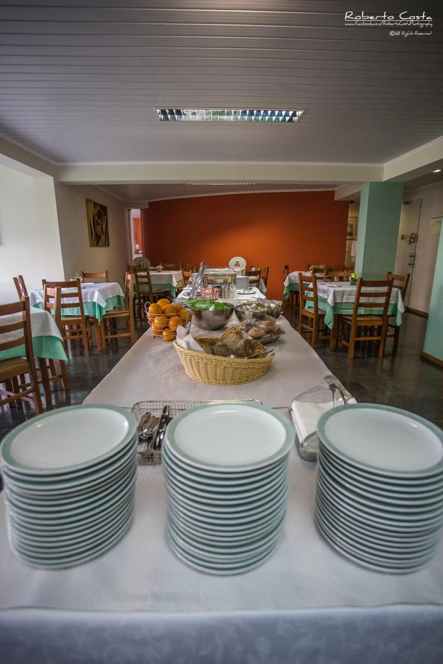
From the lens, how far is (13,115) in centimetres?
327

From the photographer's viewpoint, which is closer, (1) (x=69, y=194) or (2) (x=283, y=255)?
(1) (x=69, y=194)

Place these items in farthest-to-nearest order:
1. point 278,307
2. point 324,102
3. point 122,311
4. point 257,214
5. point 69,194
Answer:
point 257,214, point 69,194, point 122,311, point 324,102, point 278,307

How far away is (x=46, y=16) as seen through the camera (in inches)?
73.3

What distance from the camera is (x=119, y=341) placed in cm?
430

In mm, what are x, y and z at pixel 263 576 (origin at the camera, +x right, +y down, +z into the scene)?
(60, 354, 463)

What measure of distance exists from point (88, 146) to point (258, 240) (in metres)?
4.85

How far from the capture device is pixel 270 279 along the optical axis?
8.38 m

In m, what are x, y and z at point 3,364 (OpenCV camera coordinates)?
(-1.49, 0.23, 2.19)

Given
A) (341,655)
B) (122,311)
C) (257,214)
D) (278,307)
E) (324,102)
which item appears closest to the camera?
(341,655)

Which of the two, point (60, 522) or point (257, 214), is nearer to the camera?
point (60, 522)

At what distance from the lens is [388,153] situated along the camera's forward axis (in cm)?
447

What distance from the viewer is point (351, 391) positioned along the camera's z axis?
2748 millimetres

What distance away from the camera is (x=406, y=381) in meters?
3.02

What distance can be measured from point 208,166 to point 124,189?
321cm

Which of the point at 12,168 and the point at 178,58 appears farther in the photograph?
the point at 12,168

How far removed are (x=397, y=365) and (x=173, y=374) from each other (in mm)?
3072

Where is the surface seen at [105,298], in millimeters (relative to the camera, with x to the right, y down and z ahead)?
(-1458, -418, 4031)

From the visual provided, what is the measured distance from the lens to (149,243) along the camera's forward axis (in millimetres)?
9011

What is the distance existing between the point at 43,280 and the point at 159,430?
359 centimetres

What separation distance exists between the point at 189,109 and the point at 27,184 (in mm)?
3331

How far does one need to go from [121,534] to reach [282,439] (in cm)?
30

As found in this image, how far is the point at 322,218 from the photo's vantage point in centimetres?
800
